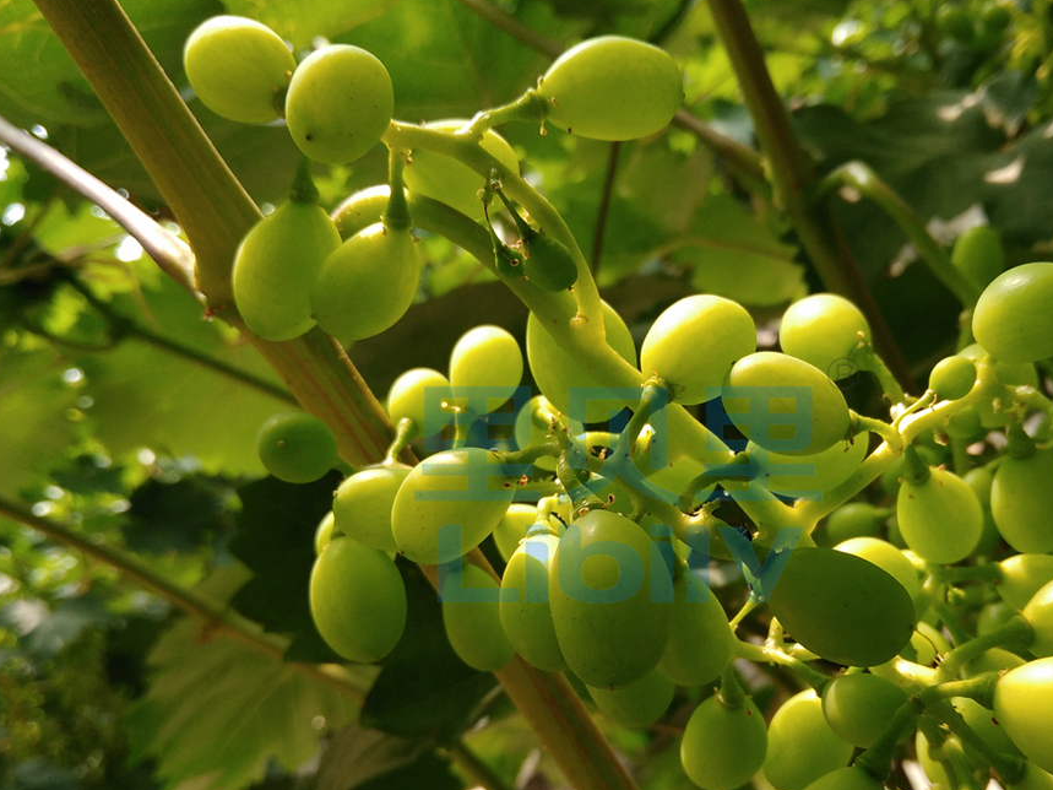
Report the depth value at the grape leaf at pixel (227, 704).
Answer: roughly 369 mm
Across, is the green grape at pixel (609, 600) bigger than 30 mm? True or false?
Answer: false
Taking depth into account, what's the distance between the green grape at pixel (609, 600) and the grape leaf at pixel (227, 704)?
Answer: roughly 268 mm
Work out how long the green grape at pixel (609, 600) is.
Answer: roughly 19 mm
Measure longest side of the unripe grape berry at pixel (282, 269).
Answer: roughly 18 mm
